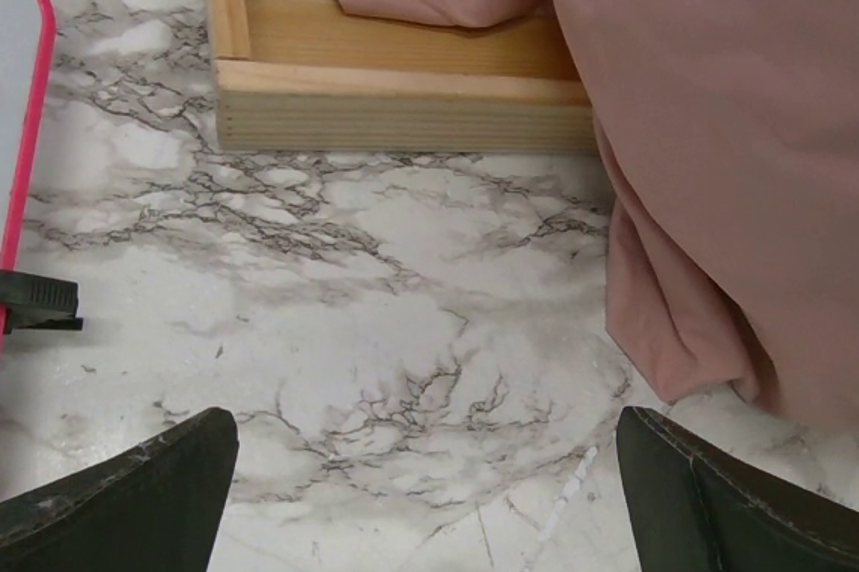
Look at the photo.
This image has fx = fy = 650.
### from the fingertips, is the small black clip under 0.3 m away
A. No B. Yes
B

